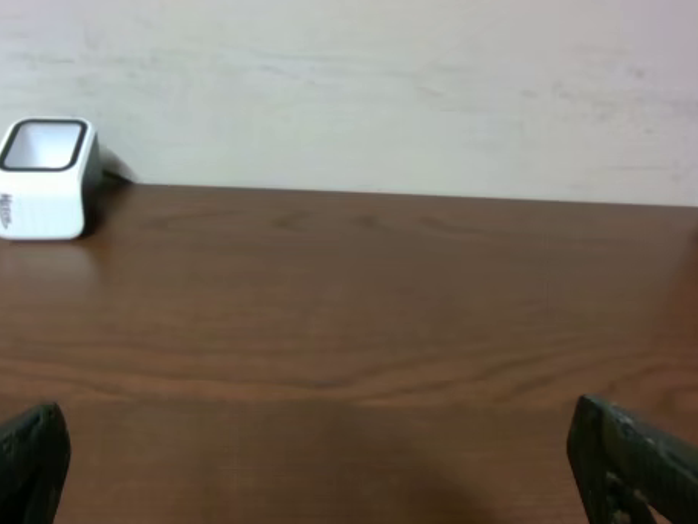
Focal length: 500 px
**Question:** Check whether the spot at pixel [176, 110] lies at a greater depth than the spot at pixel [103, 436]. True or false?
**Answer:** true

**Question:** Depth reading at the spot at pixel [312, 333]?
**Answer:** approximately 378 mm

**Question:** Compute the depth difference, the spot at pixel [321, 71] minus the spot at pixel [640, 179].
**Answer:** approximately -104 mm

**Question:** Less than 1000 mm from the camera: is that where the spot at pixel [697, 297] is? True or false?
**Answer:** true

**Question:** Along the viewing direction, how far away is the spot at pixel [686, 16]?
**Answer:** approximately 553 mm

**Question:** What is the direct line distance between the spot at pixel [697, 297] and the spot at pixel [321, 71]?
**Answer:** approximately 434 mm

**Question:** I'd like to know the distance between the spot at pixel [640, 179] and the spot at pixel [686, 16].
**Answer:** approximately 184 mm

